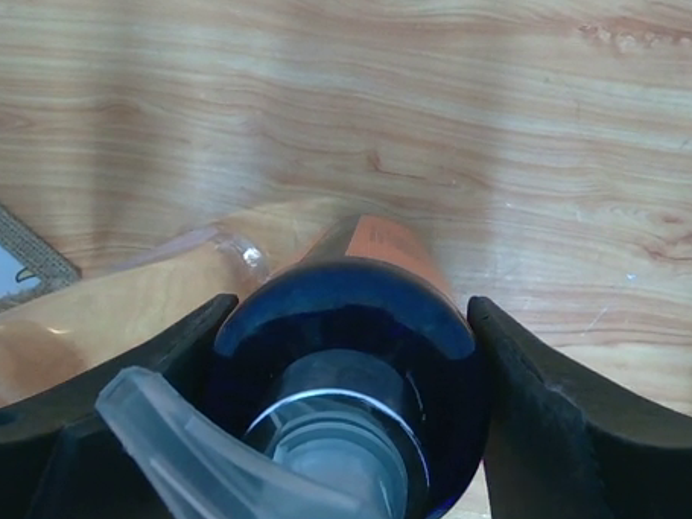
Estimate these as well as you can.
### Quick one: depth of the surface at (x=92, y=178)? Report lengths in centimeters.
Approximately 26.4 cm.

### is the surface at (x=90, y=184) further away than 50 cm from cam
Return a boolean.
False

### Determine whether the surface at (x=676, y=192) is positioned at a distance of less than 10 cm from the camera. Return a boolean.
False

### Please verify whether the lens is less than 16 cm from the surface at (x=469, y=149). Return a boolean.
False

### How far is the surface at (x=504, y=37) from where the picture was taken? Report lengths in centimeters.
Approximately 22.8 cm.

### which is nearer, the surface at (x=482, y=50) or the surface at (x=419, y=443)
The surface at (x=419, y=443).

